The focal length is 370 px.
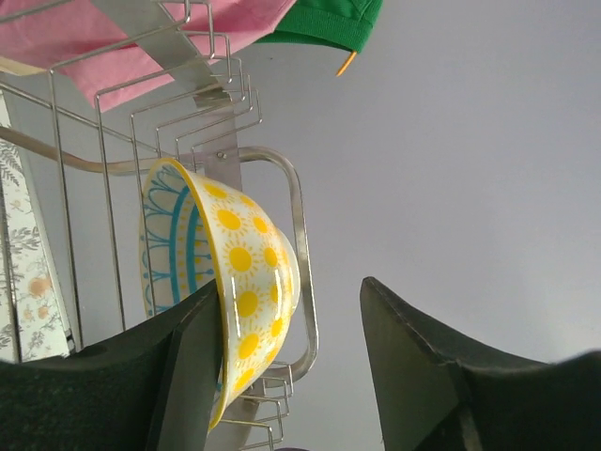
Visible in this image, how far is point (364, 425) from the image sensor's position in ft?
2.04

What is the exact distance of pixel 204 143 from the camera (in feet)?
0.98

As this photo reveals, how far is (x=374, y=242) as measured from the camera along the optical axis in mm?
562

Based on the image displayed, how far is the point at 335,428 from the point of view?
0.63 m

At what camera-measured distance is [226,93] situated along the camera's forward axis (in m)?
0.28

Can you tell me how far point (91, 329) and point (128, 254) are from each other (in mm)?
163

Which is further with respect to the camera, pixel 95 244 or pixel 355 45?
pixel 95 244

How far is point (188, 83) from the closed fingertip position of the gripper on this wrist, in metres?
0.18

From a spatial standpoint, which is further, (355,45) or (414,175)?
(414,175)

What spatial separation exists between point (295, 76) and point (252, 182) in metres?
0.17

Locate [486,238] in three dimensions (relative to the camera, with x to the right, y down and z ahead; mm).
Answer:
(276, 11, 542)

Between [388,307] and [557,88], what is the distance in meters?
0.55

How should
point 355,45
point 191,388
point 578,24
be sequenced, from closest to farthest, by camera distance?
point 191,388 < point 355,45 < point 578,24

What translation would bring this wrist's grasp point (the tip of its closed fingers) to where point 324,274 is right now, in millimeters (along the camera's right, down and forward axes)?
(39, 51, 432)

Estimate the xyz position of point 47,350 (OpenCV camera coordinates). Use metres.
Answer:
(-0.380, 0.179, 0.537)

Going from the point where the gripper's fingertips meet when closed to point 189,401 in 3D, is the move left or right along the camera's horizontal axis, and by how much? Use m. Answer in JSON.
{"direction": "left", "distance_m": 0.027}

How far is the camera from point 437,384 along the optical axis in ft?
0.23

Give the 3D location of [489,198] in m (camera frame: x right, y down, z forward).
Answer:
(0.275, -0.047, 0.531)

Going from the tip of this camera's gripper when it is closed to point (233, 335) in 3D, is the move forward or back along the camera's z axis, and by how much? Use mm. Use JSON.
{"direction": "back", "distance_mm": 23}

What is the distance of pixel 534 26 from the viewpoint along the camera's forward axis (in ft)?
1.60

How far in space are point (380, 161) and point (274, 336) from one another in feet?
1.43

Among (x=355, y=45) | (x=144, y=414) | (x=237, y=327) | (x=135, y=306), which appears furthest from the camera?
(x=135, y=306)

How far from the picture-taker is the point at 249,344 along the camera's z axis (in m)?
0.13

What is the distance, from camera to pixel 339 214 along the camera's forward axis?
22.08 inches

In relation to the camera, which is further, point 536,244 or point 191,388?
point 536,244

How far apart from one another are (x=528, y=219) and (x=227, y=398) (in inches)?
21.32

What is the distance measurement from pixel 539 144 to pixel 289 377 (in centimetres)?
47.4
